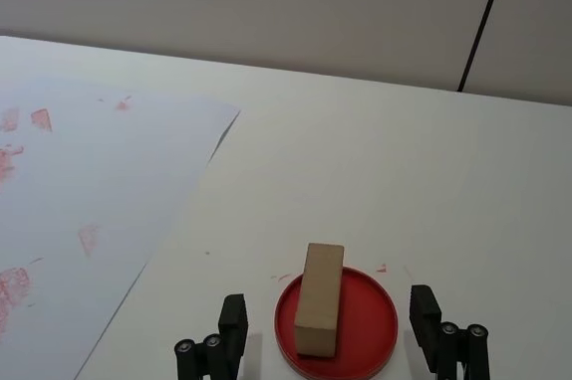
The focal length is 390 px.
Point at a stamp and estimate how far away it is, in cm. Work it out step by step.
Position in the image: (319, 297)
Edge pixels: (313, 357), (323, 244)
Span in the image = √((323 - 313)² + (357 - 244)²) = 113 px
Real span ≈ 5.6 cm
Depth = focal length · real span / span in the image = 390 · 5.6 / 113 = 19.3 cm
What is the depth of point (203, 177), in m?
0.283
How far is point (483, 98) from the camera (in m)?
0.364
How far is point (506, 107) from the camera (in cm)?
35.6
